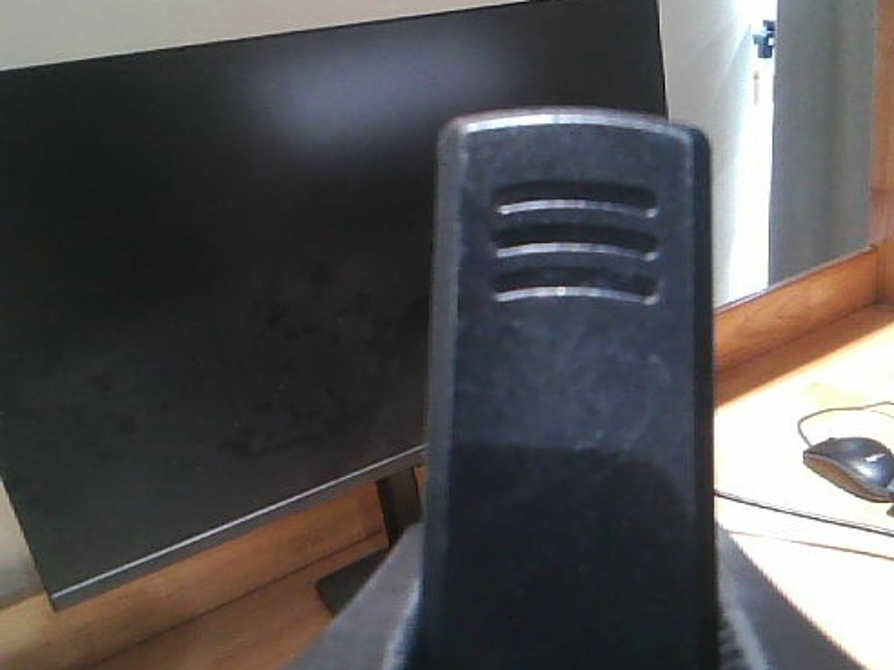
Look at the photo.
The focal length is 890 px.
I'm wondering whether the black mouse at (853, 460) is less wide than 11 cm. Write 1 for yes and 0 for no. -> 1
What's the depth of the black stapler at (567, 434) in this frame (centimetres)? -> 8.9 cm
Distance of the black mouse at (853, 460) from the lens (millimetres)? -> 855 mm
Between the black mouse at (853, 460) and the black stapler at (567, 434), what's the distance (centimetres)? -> 82.1 cm
